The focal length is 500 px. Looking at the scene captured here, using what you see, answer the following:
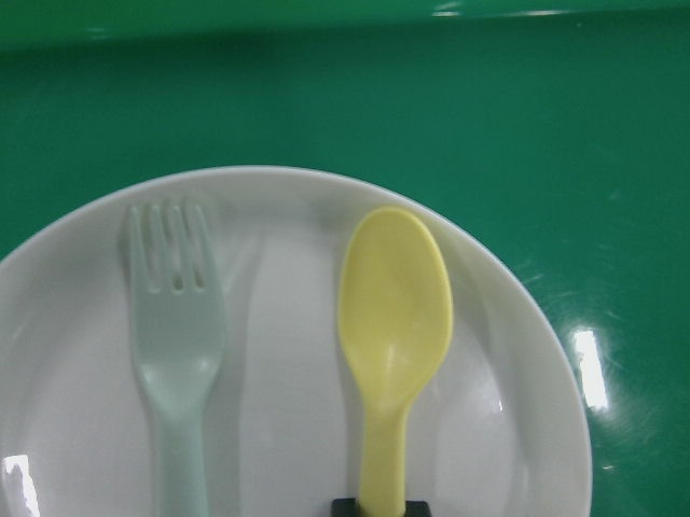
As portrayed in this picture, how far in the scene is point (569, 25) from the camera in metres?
0.151

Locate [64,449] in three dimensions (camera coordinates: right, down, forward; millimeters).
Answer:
(-81, 54, 144)

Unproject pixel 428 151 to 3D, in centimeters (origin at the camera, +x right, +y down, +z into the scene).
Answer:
(2.5, -3.3, 15.1)

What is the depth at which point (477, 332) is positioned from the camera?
153mm

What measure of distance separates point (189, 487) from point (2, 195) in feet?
0.322

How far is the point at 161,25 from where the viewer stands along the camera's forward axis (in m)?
0.137

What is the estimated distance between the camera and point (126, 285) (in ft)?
0.461

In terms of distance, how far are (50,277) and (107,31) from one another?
0.068 m

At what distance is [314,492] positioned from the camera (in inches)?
6.11

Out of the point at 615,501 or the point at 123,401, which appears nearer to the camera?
the point at 123,401

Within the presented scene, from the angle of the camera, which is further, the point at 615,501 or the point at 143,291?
the point at 615,501

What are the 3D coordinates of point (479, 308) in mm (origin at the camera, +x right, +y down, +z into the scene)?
(40, 14, 149)

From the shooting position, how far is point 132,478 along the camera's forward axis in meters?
0.148

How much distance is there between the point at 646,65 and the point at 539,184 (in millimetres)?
50

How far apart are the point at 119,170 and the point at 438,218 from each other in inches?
3.55

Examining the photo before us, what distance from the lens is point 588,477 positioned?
0.150m

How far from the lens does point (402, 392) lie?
0.143 metres

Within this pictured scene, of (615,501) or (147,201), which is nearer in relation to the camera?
(147,201)

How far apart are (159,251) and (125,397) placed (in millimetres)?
45

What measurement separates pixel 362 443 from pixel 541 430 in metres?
0.055

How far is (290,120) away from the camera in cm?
14.5
